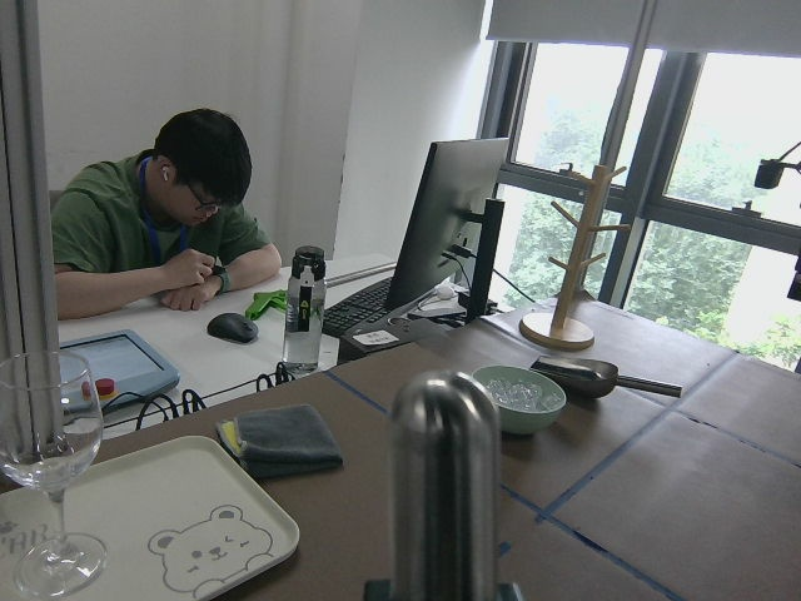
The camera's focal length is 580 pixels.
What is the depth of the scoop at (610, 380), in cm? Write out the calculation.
True span ≈ 23.7 cm
Endpoints: (530, 368), (680, 392)
Apparent span = √((680 - 530)² + (392 - 368)²) = 152 px
Depth = focal length × true span / apparent span = 580 × 23.7 / 152 = 90.4 cm
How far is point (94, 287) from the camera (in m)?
1.224
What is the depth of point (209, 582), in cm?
51.0
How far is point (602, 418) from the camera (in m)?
0.883
